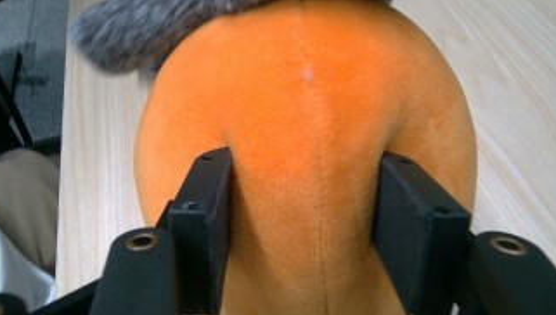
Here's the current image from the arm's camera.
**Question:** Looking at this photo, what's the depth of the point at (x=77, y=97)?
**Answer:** That's 23.5 centimetres.

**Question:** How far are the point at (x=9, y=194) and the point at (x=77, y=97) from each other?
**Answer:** My estimate is 10.9 centimetres.

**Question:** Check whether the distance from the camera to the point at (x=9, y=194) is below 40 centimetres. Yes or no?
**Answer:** yes

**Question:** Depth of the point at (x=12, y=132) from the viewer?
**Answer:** Roughly 46.3 centimetres.

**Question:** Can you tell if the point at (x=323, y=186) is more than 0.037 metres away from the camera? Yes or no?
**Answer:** yes

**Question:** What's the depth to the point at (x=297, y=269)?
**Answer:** The point at (x=297, y=269) sits about 8.5 centimetres away.

